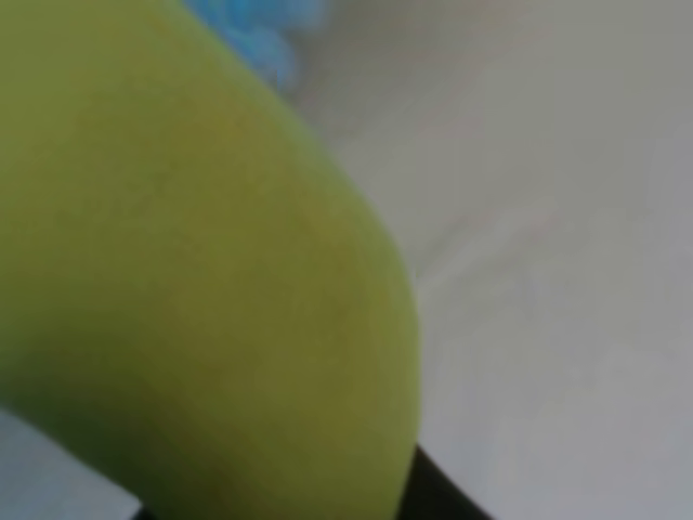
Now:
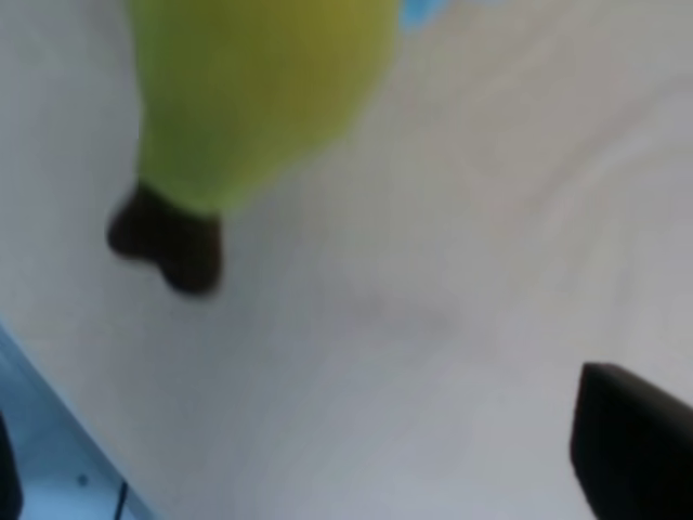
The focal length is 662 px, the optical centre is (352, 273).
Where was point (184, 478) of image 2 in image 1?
out of view
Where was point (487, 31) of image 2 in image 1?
[328, 134]
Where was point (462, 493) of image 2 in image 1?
out of view
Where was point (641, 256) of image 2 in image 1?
[509, 390]
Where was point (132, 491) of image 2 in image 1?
out of view
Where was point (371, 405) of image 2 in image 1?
out of view
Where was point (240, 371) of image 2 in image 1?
out of view
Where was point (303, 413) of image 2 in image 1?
out of view
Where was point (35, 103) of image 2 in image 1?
out of view
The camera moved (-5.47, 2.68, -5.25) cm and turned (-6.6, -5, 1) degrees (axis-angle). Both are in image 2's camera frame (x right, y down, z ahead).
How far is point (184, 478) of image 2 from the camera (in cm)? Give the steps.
Match in image 1: out of view, so can't triangulate
Estimated depth ≈ 37.4 cm
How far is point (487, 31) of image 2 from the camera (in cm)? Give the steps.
Match in image 1: (328, 134)
Lens distortion: small
Corrected for the turn = (328, 134) rotated by (6.6, 5, -1) degrees = (383, 52)
Parallax in x = 383 − 487 = -104 px
Pixels from centre = 383 − 352 = 31 px
Depth = (focal length × move right − pixels from centre × move ahead) / parallax = (662 × (-5.47) − 31 × (-5.25)) / (-104) = (-3621.14 − (-162.75)) / (-104) = -3458.39 / (-104) = 33.3 cm
